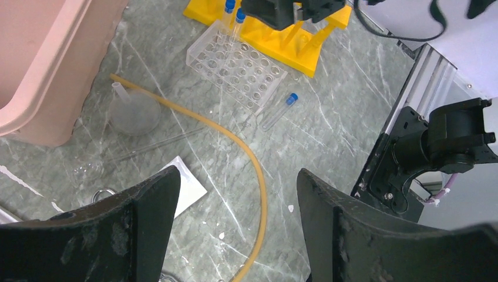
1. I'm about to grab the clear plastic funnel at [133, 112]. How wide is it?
2.6 inches
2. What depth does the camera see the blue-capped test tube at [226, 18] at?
13.7 inches
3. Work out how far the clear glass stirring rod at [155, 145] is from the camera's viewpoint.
13.2 inches
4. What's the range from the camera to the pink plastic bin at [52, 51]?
7.6 inches
